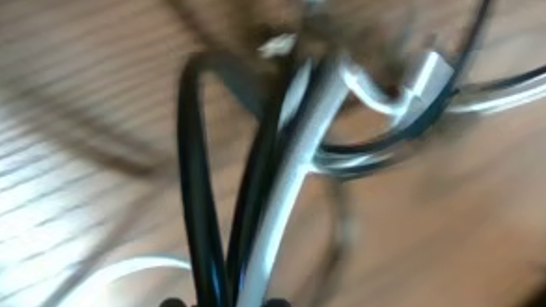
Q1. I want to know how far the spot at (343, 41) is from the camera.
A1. 8.1in

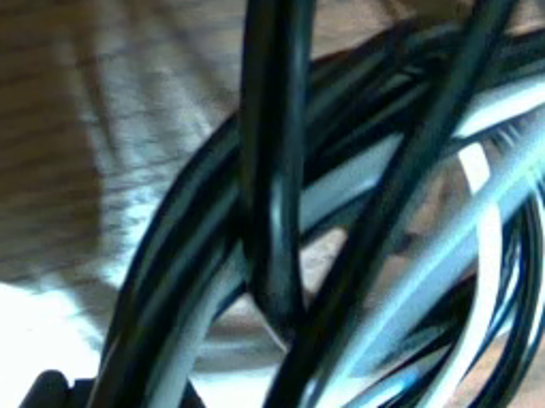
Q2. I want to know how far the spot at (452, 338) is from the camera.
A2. 4.8in

